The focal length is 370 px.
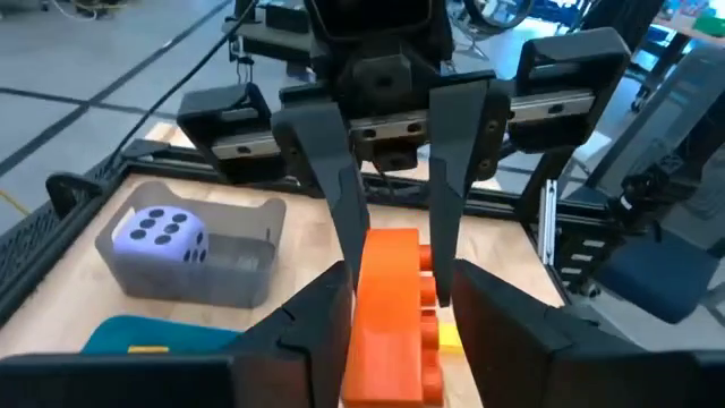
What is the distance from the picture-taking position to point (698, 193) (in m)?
1.271

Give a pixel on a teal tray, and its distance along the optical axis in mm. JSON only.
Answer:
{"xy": [125, 333], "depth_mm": 358}

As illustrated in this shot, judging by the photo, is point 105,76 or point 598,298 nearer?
point 598,298

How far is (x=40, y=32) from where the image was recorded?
2.934 meters

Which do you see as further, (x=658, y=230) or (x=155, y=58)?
(x=155, y=58)

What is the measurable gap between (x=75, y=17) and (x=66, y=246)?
4.074m

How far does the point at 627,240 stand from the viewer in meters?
0.761

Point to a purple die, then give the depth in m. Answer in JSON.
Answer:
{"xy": [159, 231], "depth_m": 0.420}

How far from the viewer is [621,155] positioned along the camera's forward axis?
1.361 m

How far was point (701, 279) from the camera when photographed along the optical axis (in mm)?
1163

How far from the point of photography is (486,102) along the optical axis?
14.1cm

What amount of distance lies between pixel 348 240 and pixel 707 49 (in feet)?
5.117

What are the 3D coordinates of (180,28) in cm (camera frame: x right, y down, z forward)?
(-185.3, -179.4, 364.6)

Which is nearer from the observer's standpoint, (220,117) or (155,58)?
(220,117)

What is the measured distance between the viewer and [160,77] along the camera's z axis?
2.740 meters

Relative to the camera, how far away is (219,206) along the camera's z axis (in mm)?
517

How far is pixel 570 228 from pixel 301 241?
539mm

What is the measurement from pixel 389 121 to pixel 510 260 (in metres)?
0.540

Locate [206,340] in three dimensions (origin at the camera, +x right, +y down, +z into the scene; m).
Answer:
(-0.160, 0.134, 0.368)

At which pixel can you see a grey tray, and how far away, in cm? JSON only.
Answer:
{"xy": [245, 278], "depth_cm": 42.0}
